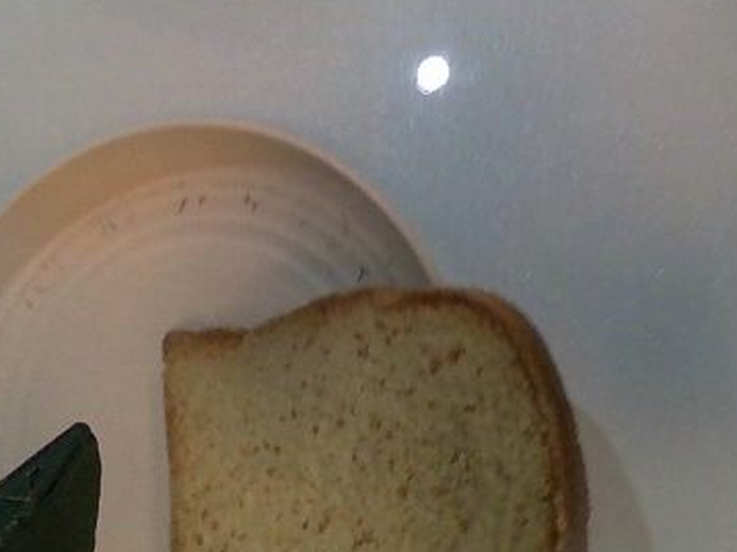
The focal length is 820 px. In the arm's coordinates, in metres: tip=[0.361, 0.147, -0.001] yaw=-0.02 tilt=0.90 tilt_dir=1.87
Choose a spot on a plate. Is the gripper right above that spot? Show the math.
Plate: pixel (173, 225)
Spot straight below the gripper: (559, 500)
Gap right in the image ≈ -0.142 m
Gap up in the image ≈ 0.101 m
Image right, in the arm's axes = (cos(yaw), sin(yaw)) = (cos(-0.02), sin(-0.02)) = (1.000, -0.020)
Image up, in the arm's axes = (-sin(yaw), cos(yaw)) = (0.020, 1.000)
Move = gap right * image right + gap up * image up = -0.142 * (1.000, -0.020) + 0.101 * (0.020, 1.000) = (-0.140, 0.104) m
New position = tip + move = (0.361, 0.147) + (-0.140, 0.104) = (0.221, 0.251) m
Length of the move = sqrt((-0.140)^2 + 0.104^2) = 0.174 m
Lined up (within 0.02 m)? 0.174 >= 0.02, so no
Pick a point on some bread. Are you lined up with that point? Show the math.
Bread: pixel (379, 497)
Spot straight below the gripper: (559, 500)
Gap right in the image ≈ -0.050 m
Gap up in the image ≈ 0.001 m
Image right, in the arm's axes = (cos(yaw), sin(yaw)) = (cos(-0.02), sin(-0.02)) = (1.000, -0.020)
Image up, in the arm's axes = (-sin(yaw), cos(yaw)) = (0.020, 1.000)
Move = gap right * image right + gap up * image up = -0.050 * (1.000, -0.020) + 0.001 * (0.020, 1.000) = (-0.050, 0.002) m
New position = tip + move = (0.361, 0.147) + (-0.050, 0.002) = (0.311, 0.149) m
Length of the move = sqrt((-0.050)^2 + 0.002^2) = 0.050 m
Lined up (within 0.02 m)? 0.050 >= 0.02, so no
